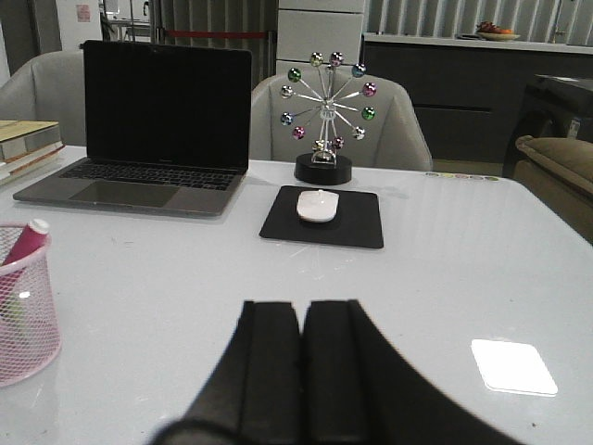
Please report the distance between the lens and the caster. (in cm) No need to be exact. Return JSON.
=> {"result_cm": null}
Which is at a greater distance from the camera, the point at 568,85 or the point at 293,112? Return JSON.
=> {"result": "point at 568,85"}
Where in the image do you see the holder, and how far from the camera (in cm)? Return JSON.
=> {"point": [27, 316], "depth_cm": 34}
